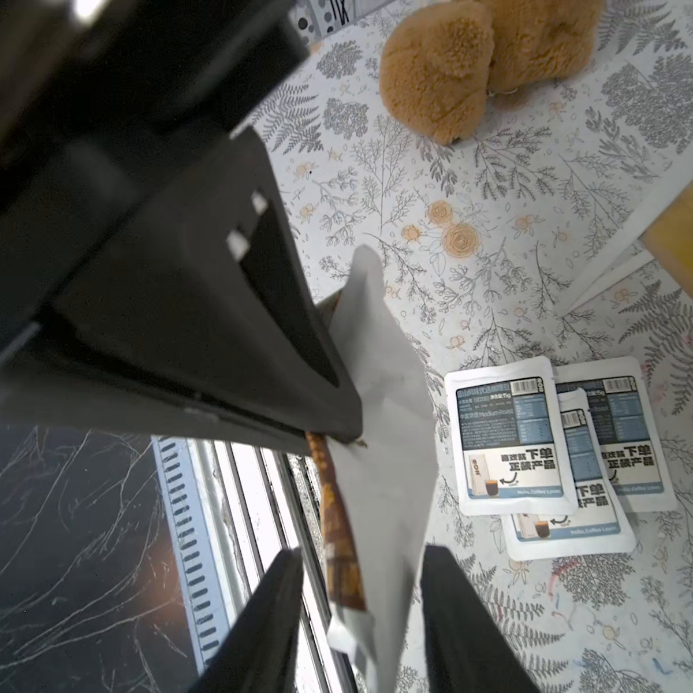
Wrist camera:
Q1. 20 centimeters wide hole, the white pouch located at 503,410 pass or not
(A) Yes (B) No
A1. (A)

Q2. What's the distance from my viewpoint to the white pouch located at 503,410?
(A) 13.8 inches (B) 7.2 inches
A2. (A)

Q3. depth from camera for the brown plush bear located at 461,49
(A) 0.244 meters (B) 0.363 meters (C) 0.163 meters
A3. (B)

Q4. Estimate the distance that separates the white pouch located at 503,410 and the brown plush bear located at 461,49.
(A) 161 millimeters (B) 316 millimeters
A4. (B)

